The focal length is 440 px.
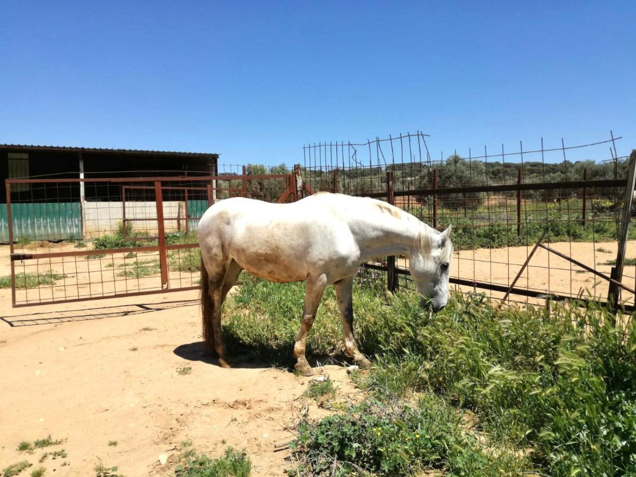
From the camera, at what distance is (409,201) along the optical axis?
22.9ft

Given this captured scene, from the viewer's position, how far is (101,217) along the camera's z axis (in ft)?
62.8

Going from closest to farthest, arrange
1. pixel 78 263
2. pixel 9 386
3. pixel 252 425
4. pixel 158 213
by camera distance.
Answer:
1. pixel 252 425
2. pixel 9 386
3. pixel 158 213
4. pixel 78 263

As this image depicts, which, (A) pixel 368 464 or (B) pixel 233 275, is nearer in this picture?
(A) pixel 368 464

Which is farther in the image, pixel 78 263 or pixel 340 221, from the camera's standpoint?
pixel 78 263

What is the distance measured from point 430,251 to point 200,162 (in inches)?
799

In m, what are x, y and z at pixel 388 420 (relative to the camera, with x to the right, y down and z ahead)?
(0.49, 1.25, 3.05)

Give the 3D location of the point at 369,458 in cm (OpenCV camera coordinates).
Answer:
(32, 139, 279)

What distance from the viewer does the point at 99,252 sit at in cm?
728

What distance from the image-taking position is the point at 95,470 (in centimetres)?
298

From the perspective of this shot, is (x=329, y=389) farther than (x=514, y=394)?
Yes

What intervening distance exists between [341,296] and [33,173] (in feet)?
66.6

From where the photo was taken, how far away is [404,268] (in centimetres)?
670

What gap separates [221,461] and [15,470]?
4.67 feet

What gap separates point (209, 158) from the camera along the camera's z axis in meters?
22.0

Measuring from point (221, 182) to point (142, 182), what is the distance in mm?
4019

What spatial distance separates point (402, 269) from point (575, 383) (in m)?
3.33

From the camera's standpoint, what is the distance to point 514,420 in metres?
2.99

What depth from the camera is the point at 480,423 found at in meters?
3.17

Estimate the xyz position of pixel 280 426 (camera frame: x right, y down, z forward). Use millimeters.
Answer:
(-292, 1472, 3455)

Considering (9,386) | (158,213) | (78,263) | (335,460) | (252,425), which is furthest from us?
(78,263)

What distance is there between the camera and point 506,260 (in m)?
11.0

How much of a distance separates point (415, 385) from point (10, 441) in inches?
127
